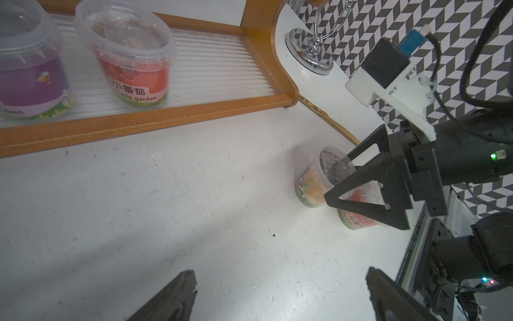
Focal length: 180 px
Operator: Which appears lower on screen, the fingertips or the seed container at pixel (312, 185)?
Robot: The fingertips.
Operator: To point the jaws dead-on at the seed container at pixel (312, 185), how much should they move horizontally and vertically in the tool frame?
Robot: 53 mm right and 34 mm down.
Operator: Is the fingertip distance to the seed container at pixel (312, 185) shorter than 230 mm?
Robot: Yep.
